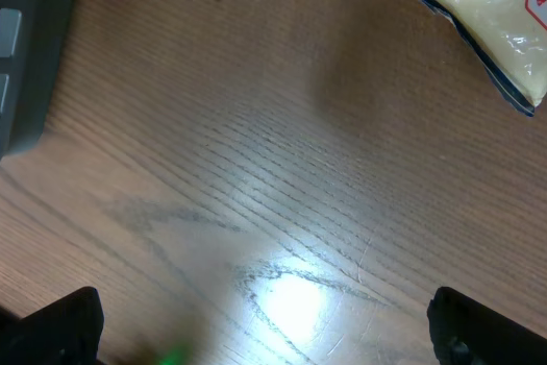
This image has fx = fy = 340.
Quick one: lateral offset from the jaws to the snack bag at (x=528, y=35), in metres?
0.104 metres right
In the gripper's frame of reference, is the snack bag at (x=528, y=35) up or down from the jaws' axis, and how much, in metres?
0.068 metres up
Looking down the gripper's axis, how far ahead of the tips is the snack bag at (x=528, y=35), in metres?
Approx. 0.072 metres
